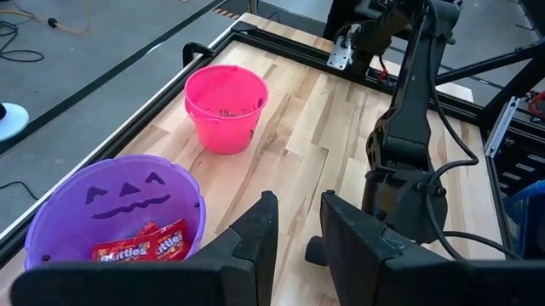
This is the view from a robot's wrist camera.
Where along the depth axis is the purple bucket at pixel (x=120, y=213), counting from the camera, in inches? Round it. 16 in, roughly.
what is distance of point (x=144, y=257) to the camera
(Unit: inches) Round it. Approximately 15 in.
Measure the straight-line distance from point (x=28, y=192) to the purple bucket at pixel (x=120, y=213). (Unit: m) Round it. Around 1.29 m, point to point.
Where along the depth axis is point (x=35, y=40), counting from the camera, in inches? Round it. The depth is 78 in.
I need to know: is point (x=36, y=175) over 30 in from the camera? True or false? True.
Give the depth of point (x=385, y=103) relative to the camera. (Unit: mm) The depth is 731 mm.
